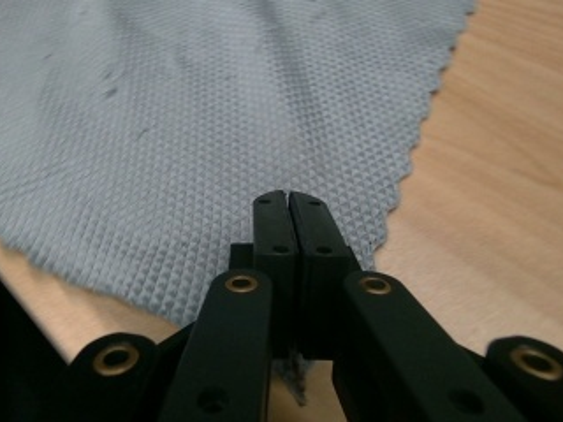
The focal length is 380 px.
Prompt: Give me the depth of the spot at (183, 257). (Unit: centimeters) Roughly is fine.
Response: 10

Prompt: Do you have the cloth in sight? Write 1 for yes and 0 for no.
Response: 1

